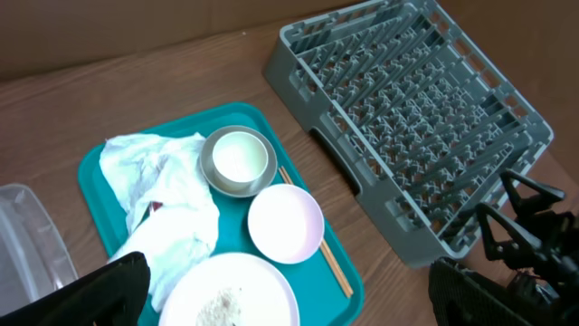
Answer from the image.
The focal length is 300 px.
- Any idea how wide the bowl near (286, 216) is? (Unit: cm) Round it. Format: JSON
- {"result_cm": 12}
